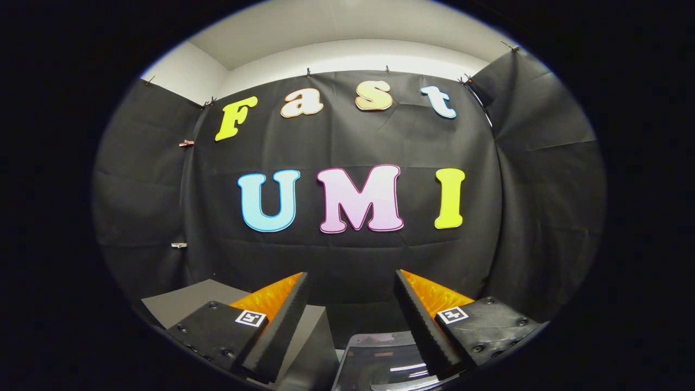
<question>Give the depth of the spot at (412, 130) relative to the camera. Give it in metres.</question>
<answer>0.743 m</answer>
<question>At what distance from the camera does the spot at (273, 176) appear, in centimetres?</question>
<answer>73.9 cm</answer>
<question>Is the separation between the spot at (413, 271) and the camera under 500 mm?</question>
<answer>no</answer>
